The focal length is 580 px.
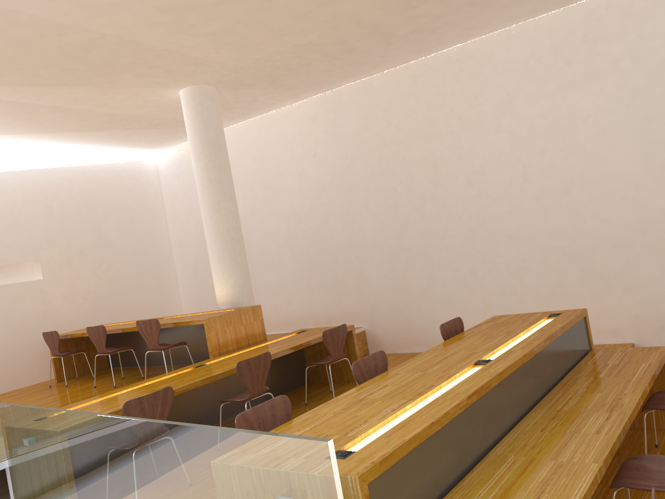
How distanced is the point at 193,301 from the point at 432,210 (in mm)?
4673

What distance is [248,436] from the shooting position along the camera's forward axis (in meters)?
2.17

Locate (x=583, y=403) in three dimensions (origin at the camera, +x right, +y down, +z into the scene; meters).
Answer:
(1.42, 0.87, 3.26)

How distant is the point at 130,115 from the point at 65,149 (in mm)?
1845

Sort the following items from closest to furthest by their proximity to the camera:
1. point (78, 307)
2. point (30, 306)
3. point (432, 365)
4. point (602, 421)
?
point (602, 421) < point (432, 365) < point (30, 306) < point (78, 307)

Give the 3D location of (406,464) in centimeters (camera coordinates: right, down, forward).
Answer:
(29, 84, 225)

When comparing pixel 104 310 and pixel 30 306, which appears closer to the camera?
pixel 30 306

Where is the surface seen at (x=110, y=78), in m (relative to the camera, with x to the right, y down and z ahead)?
(-2.30, -1.77, 5.98)

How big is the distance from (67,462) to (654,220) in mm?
5232

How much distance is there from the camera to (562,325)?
4.00 m

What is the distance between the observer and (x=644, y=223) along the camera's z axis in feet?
17.9

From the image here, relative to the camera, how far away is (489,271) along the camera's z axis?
6441 millimetres

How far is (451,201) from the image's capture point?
6631 millimetres

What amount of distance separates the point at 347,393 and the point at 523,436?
0.93 m

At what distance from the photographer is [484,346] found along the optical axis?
3.76 meters

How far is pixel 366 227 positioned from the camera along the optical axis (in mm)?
7365

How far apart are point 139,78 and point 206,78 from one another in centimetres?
72

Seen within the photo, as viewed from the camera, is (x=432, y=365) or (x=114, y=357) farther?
(x=114, y=357)

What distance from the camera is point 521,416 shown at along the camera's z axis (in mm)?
3213

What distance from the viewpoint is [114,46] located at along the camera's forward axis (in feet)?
17.4

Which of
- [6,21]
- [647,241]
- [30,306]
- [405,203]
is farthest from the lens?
[30,306]

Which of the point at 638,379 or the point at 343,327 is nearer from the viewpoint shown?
the point at 638,379

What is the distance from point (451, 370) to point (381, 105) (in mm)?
4497
